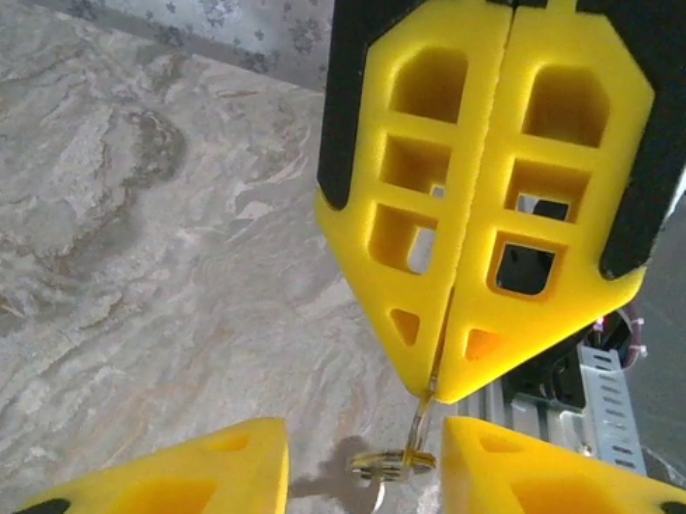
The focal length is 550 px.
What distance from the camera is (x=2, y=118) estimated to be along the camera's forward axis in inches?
19.39

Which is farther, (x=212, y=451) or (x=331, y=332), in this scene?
(x=331, y=332)

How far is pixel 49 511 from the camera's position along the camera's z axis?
0.065 meters

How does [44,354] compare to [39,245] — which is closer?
[44,354]

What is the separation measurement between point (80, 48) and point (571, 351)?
585mm

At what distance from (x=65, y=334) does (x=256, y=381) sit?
0.137 m

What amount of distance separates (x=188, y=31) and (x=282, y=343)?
468 millimetres

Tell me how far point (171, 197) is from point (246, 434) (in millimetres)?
435

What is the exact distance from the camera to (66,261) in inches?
16.61

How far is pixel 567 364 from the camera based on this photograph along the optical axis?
471 mm

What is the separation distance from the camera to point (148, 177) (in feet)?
1.628

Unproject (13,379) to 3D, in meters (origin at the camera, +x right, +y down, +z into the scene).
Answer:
(-0.214, 0.079, 0.357)

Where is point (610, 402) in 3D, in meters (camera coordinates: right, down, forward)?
(0.226, 0.122, 0.463)

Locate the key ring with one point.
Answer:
(394,462)

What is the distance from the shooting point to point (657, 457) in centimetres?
44.0

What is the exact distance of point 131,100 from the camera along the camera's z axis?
1.820ft

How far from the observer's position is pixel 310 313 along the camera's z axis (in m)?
0.447

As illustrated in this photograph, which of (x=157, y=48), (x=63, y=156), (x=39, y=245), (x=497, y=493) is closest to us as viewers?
(x=497, y=493)
